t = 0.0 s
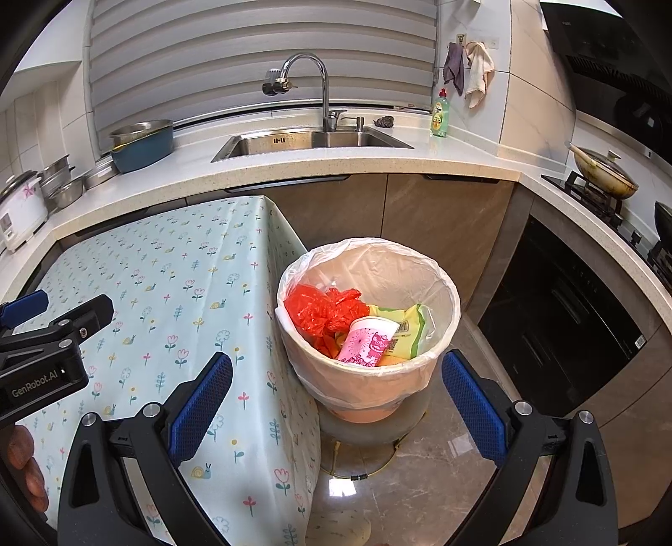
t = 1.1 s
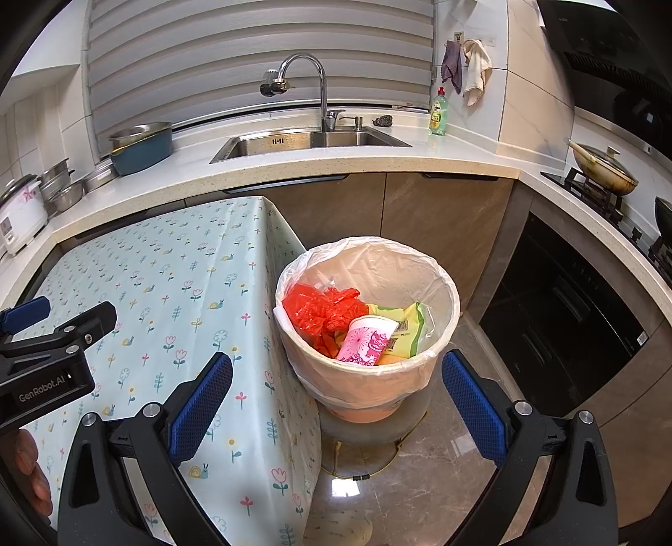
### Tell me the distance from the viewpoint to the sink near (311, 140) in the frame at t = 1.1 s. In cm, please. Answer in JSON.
{"estimate_cm": 93.6}

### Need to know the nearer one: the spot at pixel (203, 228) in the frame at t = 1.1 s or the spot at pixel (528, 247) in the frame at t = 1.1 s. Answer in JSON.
{"estimate": "spot at pixel (203, 228) in the frame at t = 1.1 s"}

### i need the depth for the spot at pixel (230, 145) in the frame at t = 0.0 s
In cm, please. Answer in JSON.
{"estimate_cm": 75.1}

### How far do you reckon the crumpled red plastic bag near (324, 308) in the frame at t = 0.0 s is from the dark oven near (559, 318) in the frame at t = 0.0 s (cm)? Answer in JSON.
{"estimate_cm": 80.7}

